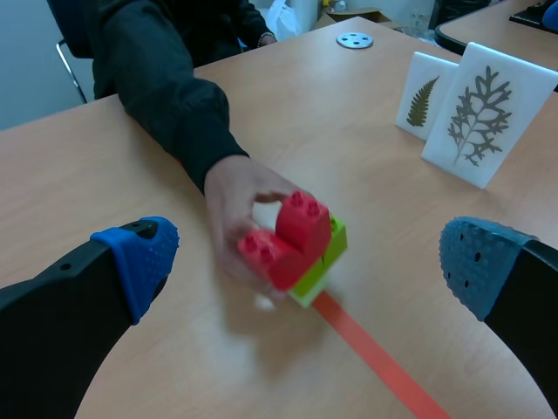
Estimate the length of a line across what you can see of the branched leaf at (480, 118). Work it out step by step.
Real size ≈ 10.1 cm
Edges: (469, 161), (492, 72)
Size in the image = √((492 − 469)² + (161 − 72)²) = 92 px
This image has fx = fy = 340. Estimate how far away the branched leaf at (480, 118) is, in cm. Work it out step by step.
Depth = focal length × real size / size in the image = 340 × 10.1 / 92 = 37.3 cm
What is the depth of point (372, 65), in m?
0.60
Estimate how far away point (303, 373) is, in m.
0.28
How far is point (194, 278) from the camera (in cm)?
33.2
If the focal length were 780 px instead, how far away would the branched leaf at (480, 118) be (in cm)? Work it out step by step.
Depth = focal length × real size / size in the image = 780 × 10.1 / 92 = 85.6 cm
